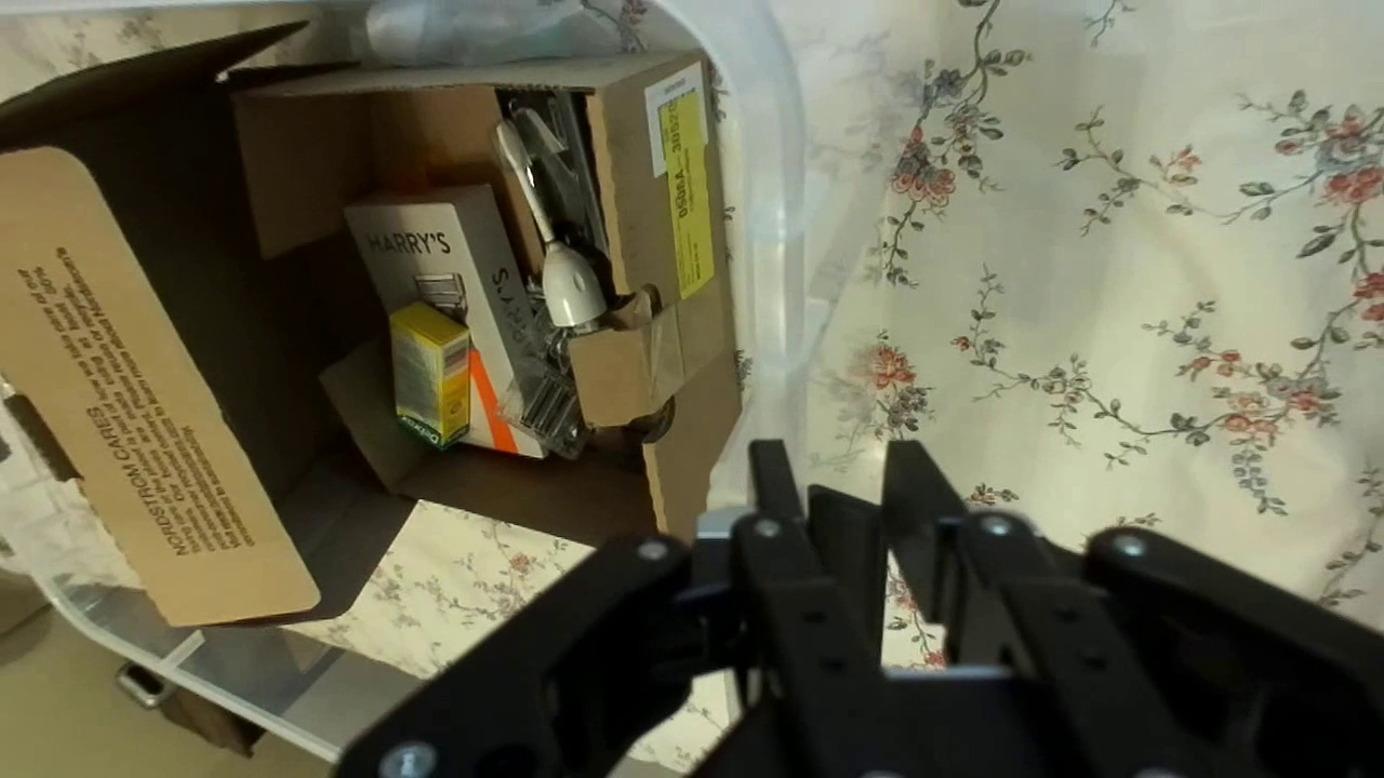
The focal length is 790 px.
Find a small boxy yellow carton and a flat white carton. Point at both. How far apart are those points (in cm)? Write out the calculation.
Small boxy yellow carton: at (426, 372), depth: about 54.1 cm
Flat white carton: at (416, 243), depth: about 51.9 cm
Difference in the image plane: about 8.4 cm
Depth difference = 54.1 - 51.9 = 2.2 cm
Total distance = sqrt(difference in the image plane^2 + depth difference^2) = sqrt(8.4^2 + 2.2^2) = 8.7 cm
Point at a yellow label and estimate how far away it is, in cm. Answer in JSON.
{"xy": [689, 205], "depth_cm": 42.7}
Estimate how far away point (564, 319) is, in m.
0.495
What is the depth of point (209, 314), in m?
0.506
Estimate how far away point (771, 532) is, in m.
0.125
